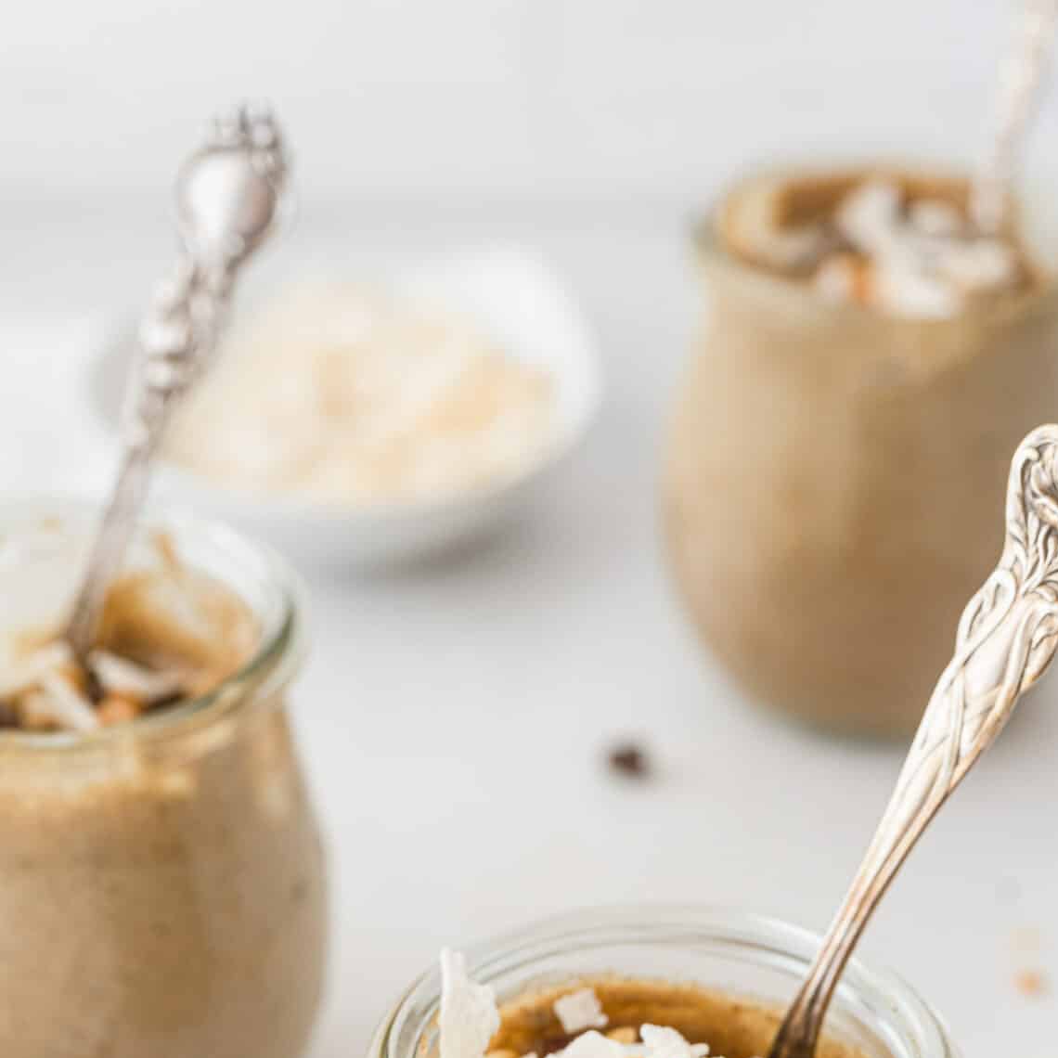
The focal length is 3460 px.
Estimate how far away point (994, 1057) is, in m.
0.529
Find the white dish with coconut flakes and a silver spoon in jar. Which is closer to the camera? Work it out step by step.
White dish with coconut flakes: at (380, 407), depth ≈ 68.5 cm
Silver spoon in jar: at (996, 654), depth ≈ 39.0 cm
Compare the depths: 39.0 < 68.5
Closer to the camera: silver spoon in jar
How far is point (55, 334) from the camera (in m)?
0.750
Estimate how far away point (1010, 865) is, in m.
0.580
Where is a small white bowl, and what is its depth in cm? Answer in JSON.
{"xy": [406, 523], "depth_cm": 64.2}
